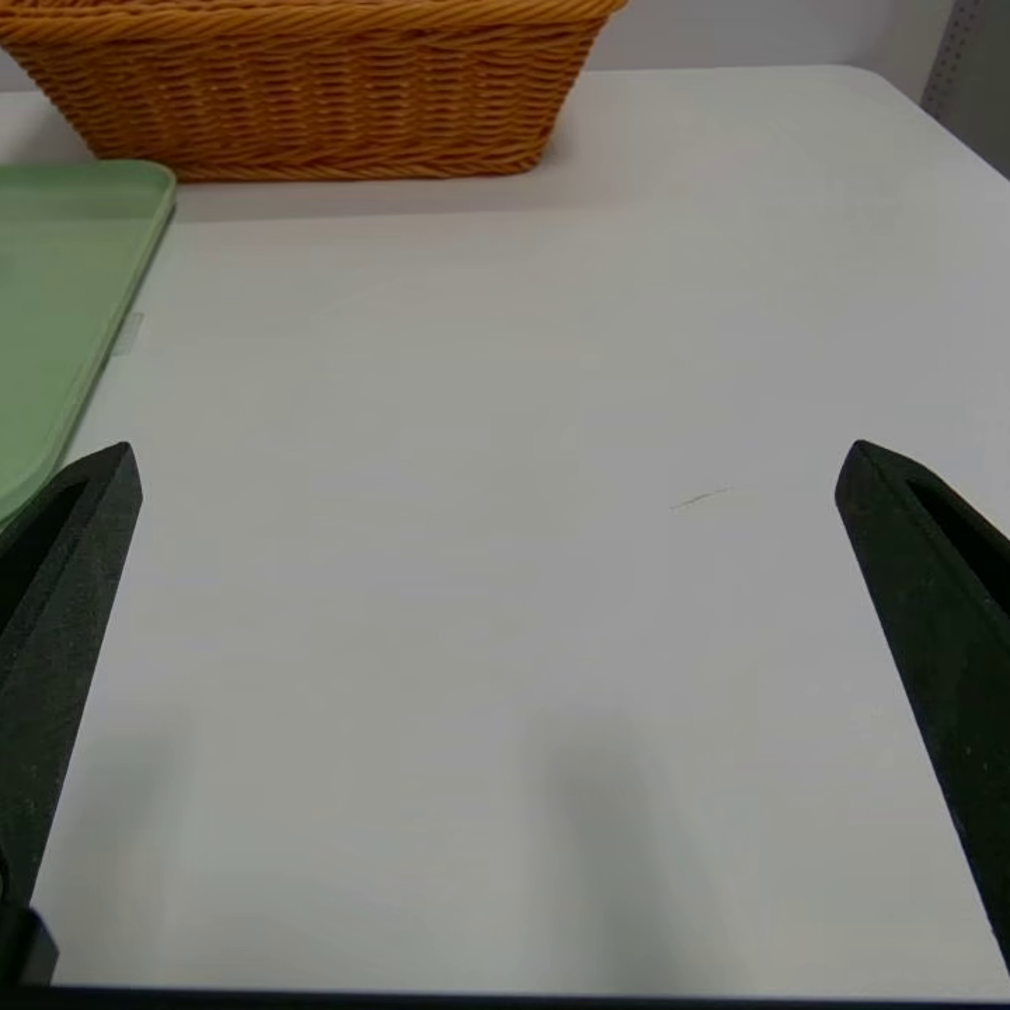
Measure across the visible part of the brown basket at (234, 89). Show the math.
Actual span: about 24.2 cm
Opposite edges: (44, 89), (567, 89)
Span in the image = 567 - 44 = 523 px
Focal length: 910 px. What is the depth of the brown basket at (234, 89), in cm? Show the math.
Distance from the camera = focal length * actual span / span in the image = 910 * 24.2 / 523 = 42.1 cm
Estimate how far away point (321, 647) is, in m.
0.237
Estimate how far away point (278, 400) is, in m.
0.318
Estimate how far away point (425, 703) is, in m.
0.223
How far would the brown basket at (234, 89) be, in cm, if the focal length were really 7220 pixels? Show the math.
Distance from the camera = focal length * actual span / span in the image = 7220 * 24.2 / 523 = 334.1 cm
